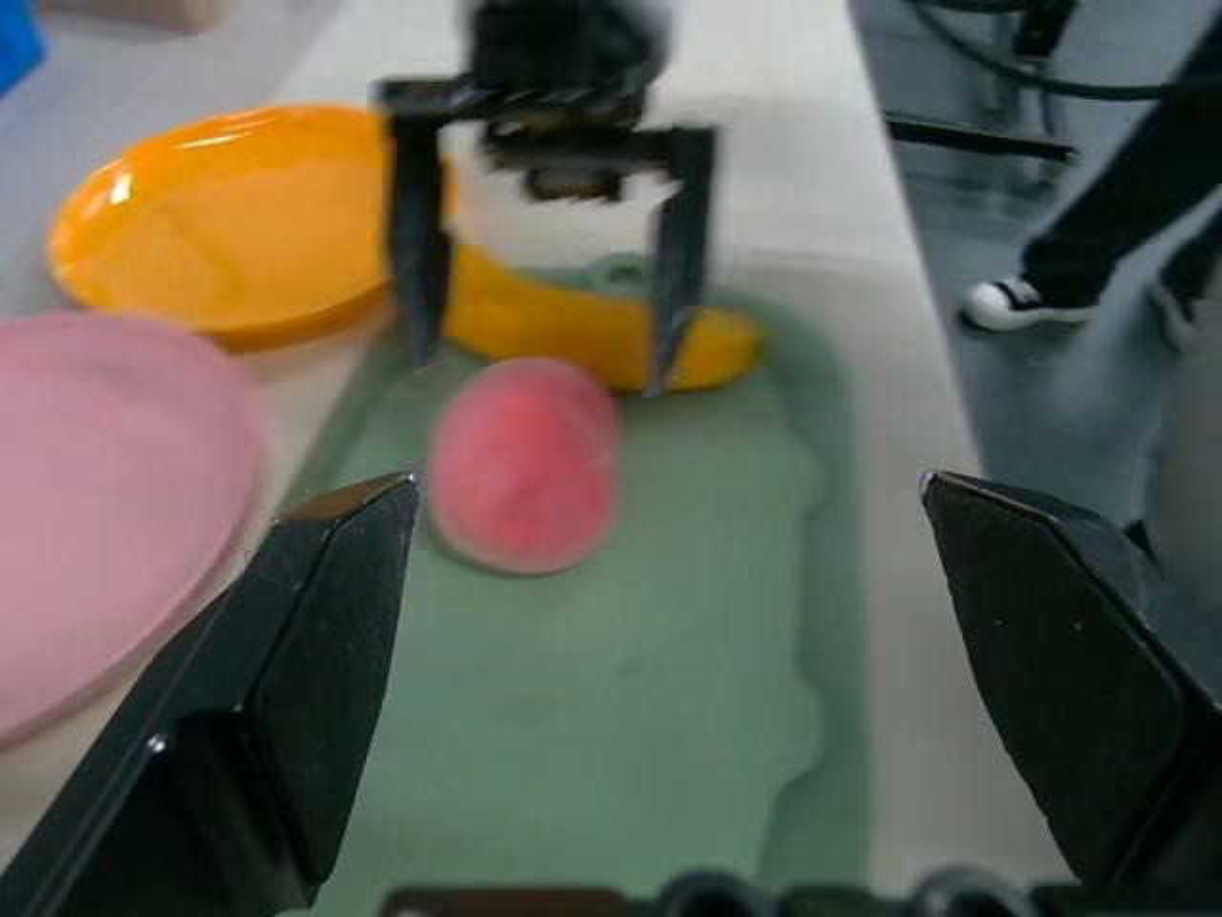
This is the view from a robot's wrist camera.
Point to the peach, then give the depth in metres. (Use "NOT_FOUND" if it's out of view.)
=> (x=520, y=470), 0.23 metres
